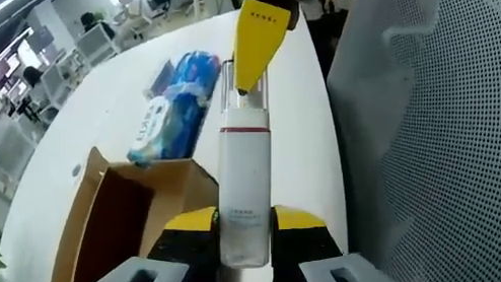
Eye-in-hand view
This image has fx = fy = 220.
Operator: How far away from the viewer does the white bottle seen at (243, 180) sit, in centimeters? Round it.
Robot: 11 centimeters
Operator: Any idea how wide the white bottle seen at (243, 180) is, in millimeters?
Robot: 26 millimeters
